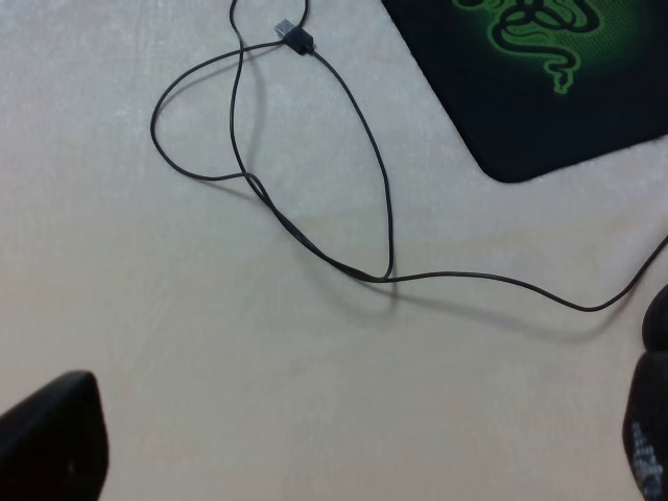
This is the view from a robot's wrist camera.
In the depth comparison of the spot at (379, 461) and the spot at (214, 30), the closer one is the spot at (379, 461).
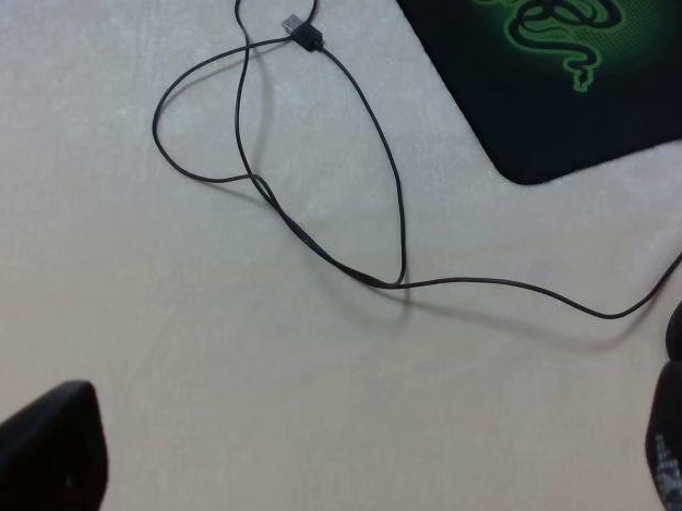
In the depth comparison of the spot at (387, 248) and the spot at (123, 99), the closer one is the spot at (387, 248).
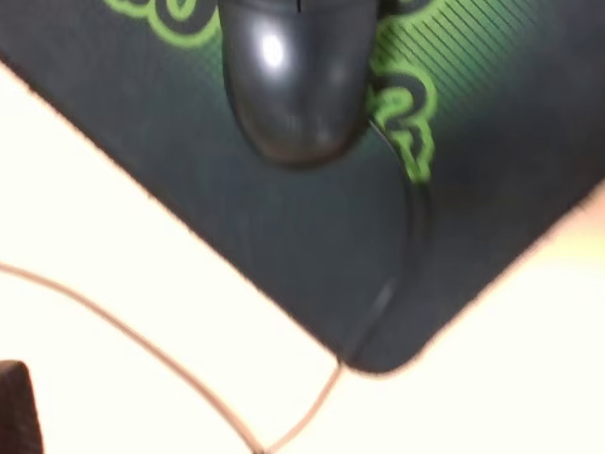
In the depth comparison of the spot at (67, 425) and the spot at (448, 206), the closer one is the spot at (67, 425).
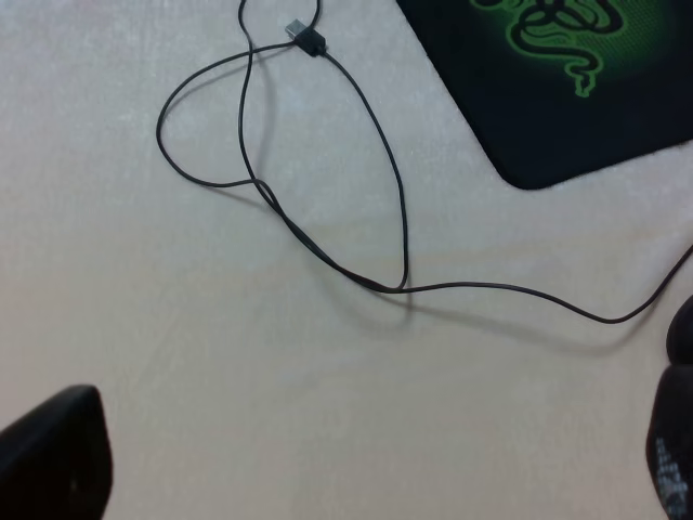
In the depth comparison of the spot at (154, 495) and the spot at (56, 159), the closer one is the spot at (154, 495).
